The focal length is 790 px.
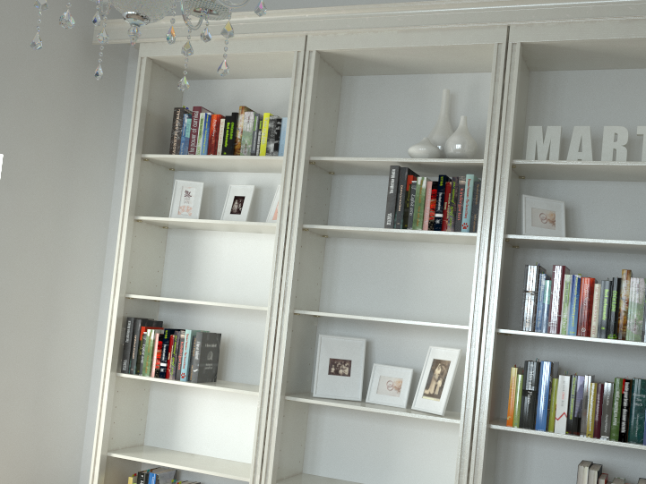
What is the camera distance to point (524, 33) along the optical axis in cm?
342

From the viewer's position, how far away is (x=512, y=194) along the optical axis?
11.8 ft

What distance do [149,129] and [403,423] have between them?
80.5 inches

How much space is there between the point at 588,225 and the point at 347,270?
1.20 meters

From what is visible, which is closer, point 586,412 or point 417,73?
point 586,412

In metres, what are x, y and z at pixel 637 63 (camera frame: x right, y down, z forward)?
(1.40, -0.80, 3.50)

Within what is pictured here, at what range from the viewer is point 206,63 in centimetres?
423

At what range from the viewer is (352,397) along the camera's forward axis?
3.75 m

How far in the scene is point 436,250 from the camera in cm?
385

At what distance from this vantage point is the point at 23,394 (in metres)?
4.12

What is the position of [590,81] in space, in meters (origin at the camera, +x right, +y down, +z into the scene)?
(1.24, -0.74, 3.65)

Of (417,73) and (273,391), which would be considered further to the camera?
(417,73)

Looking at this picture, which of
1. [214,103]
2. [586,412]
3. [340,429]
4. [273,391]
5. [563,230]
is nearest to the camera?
[586,412]

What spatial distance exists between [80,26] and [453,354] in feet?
8.71

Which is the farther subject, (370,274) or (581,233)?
(370,274)

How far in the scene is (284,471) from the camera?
149 inches

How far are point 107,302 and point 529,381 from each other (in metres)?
2.49

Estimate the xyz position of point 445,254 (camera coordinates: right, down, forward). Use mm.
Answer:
(595, 61, 3827)

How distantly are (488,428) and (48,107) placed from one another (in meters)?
2.73

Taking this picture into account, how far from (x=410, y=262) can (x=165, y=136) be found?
5.13 ft

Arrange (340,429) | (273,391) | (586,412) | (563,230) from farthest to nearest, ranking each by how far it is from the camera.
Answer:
(340,429) > (273,391) > (563,230) > (586,412)

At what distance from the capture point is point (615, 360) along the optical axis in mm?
3440

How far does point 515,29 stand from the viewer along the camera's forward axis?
11.3 feet
